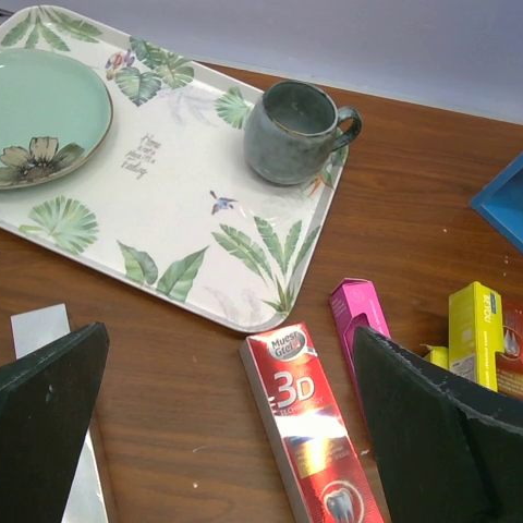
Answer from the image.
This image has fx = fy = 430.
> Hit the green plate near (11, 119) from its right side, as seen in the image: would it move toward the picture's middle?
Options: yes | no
no
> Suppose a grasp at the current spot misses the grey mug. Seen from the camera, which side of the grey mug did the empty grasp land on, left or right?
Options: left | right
left
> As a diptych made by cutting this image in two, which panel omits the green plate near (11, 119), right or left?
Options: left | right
right
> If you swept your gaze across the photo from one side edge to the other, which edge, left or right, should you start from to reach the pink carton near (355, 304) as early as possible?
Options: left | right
right
